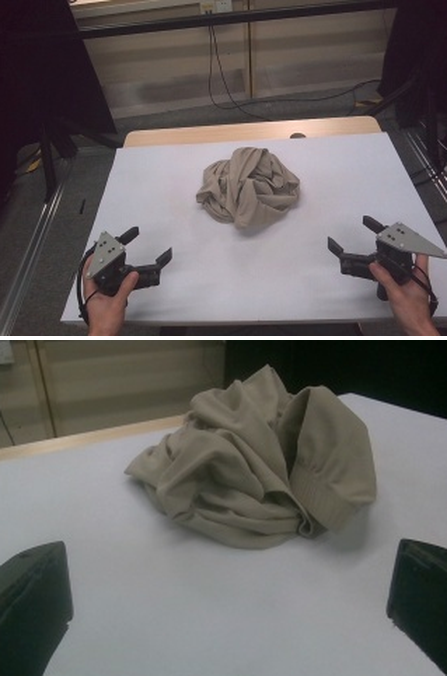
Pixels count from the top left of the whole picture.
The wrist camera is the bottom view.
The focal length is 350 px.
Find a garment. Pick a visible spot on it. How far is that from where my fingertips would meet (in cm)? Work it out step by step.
Where the fingertips would meet: pixel (224, 556), depth ≈ 11.4 cm
Garment: pixel (263, 459), depth ≈ 28.8 cm
Forward = object depth - fingertip depth = 28.8 - 11.4 = 17.4 cm
Right of the fingertips ≈ 4.7 cm
Down from the fingertips ≈ -6.8 cm
Straight-line distance = √(forward² + right² + down²) = √(17.4² + 4.7² + (-6.8)²) = 19.3 cm
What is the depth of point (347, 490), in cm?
25.5
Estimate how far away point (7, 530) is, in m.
0.290
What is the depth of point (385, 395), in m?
1.115
